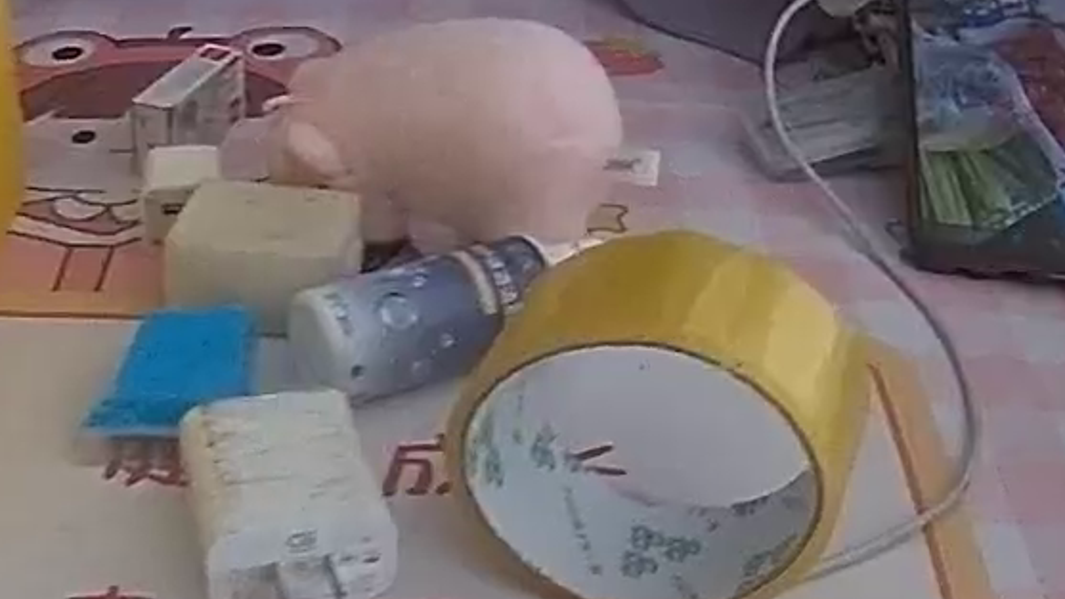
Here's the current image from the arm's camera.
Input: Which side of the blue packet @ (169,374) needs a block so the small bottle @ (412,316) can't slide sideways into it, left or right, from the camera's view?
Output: right
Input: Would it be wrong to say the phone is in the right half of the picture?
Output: no
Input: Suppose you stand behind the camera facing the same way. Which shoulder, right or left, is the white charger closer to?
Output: left
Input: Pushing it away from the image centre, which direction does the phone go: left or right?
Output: right
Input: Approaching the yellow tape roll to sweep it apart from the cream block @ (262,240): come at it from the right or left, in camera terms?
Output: left
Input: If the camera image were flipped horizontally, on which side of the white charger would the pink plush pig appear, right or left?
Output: left
